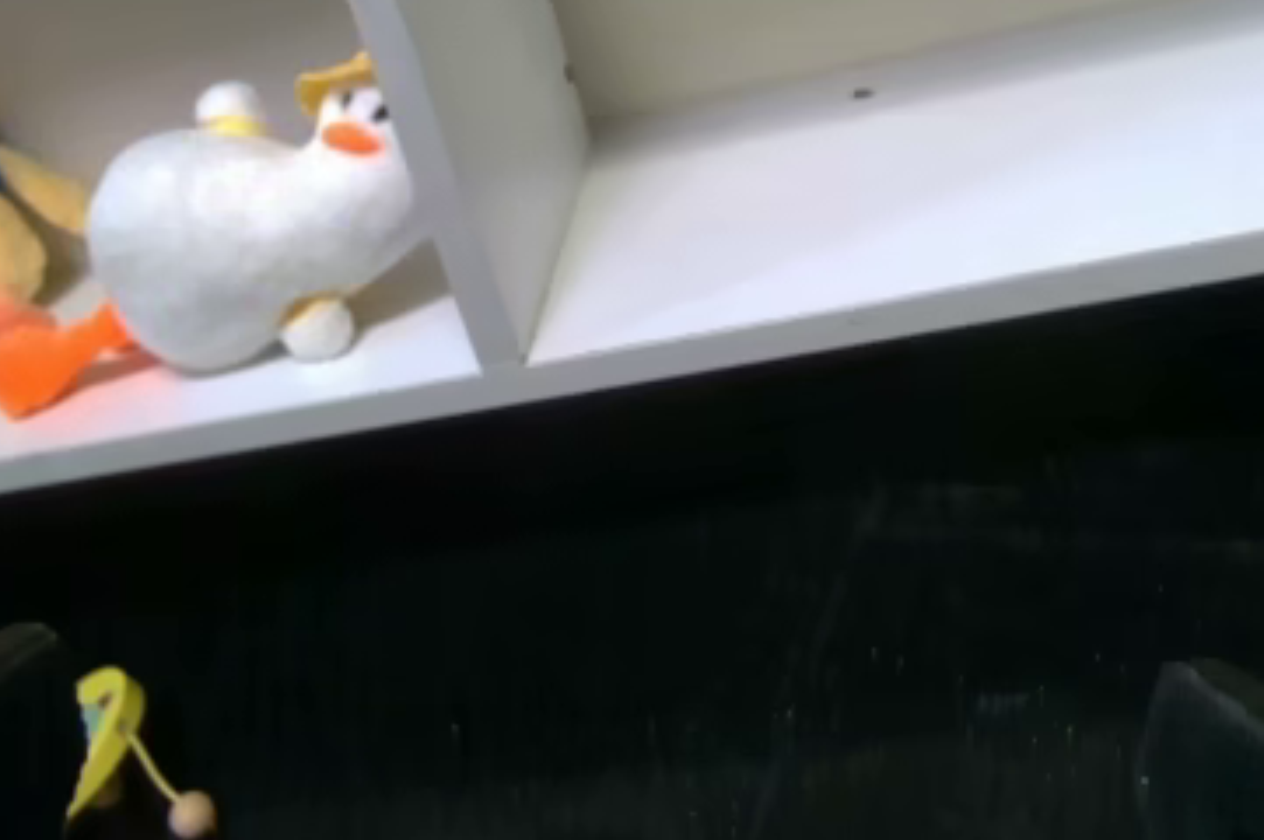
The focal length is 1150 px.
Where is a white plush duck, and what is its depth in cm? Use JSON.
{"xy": [246, 225], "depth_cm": 34.0}
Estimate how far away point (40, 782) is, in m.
0.090
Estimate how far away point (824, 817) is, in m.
0.277
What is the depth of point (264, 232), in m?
0.340
